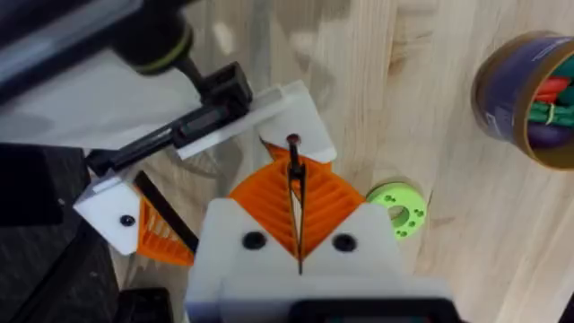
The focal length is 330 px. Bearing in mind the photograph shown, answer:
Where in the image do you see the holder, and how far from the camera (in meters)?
(508, 97), 0.339 meters

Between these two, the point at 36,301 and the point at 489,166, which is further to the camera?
the point at 489,166

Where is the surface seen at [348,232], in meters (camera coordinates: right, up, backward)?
(0.025, -0.034, -0.145)

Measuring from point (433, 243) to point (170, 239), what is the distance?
0.403 meters

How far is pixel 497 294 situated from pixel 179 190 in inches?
22.02

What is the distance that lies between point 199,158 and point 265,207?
0.263 m

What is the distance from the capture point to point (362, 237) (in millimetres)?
143

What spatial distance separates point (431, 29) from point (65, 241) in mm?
1705

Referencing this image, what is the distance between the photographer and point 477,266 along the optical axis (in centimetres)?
53.5

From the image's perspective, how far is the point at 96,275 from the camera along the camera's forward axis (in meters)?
1.587

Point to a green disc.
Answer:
[400,208]

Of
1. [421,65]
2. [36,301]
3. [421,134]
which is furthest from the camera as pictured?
[421,134]

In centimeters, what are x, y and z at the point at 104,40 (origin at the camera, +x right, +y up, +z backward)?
(-4.0, 2.5, -6.9)

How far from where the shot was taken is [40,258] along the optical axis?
1.518 m

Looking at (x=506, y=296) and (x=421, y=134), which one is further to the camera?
(x=506, y=296)

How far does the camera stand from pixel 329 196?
0.171m

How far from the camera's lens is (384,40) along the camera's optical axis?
37.0 cm

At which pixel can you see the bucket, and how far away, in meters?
(529, 99), 0.312 meters

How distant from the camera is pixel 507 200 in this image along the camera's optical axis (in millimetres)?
484

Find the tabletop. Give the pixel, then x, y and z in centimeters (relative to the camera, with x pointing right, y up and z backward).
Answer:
(377, 54), at (9.8, 11.7, -37.5)

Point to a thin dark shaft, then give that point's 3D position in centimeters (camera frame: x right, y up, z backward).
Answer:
(294, 156), at (0.2, 0.0, -18.8)

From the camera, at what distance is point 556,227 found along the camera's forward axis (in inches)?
20.36
